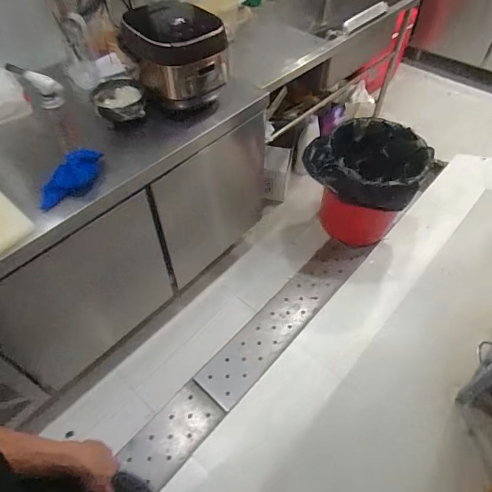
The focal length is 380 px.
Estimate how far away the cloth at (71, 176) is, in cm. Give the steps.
Opposite edges: (90, 149), (46, 211)
True size ≈ 21.7 cm
Apparent size = √((90 − 46)² + (211 − 149)²) = 76 px
Depth = focal length × true size / apparent size = 380 × 21.7 / 76 = 108.5 cm
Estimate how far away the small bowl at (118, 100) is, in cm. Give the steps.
Opposite edges: (92, 100), (145, 100)
True size ≈ 17.7 cm
Apparent size = 145 − 92 = 53 px
Depth = focal length × true size / apparent size = 380 × 17.7 / 53 = 126.9 cm
